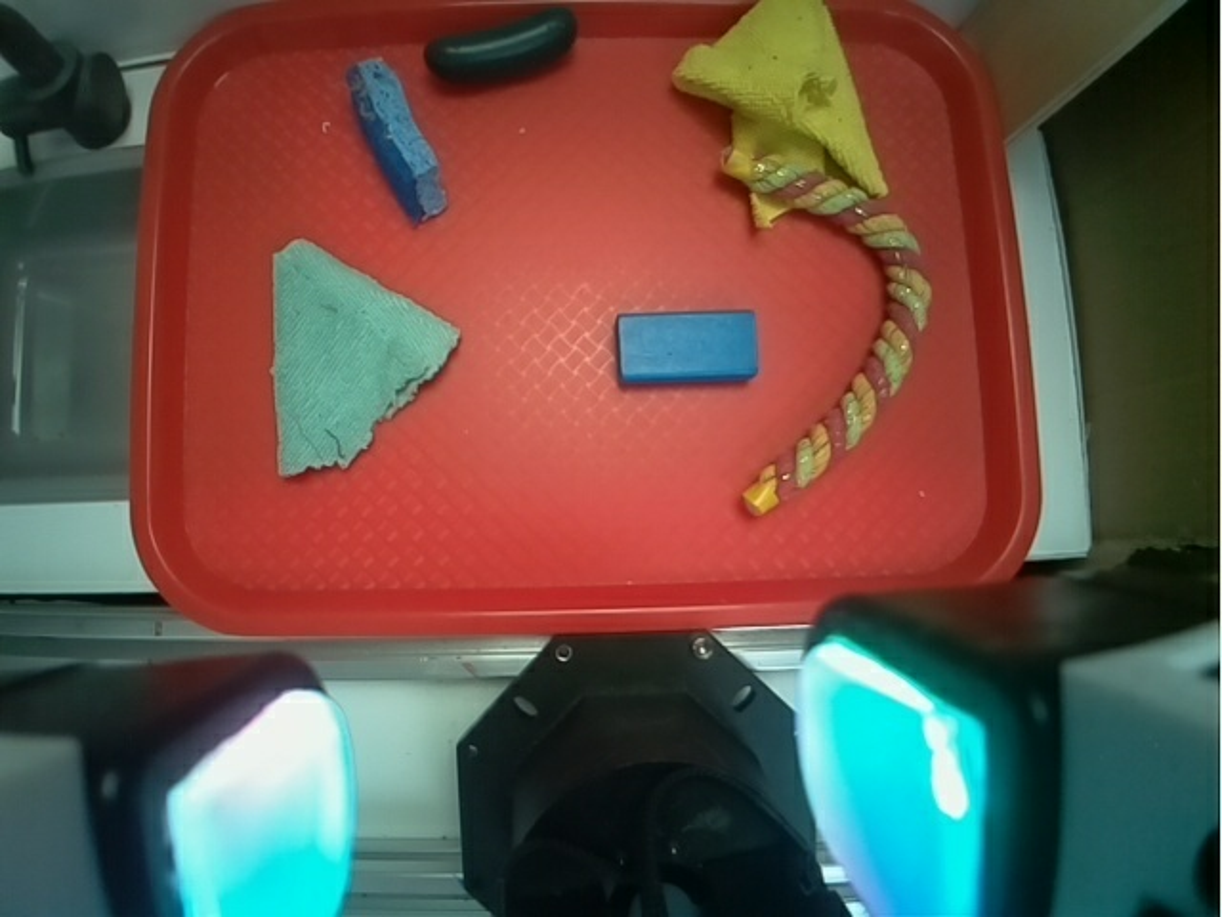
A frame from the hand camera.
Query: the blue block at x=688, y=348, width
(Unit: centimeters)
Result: It's about 3.1 centimeters across.
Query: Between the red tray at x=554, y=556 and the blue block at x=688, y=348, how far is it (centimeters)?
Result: Roughly 11.1 centimeters in a straight line.
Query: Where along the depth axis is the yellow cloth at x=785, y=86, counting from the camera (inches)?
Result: It's 10.4 inches away.
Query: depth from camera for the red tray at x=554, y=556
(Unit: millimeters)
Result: 288 millimeters or so.
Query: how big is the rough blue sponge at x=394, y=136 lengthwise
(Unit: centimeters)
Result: Around 7.4 centimeters long.
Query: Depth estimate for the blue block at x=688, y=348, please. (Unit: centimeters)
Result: That's 27.7 centimeters.
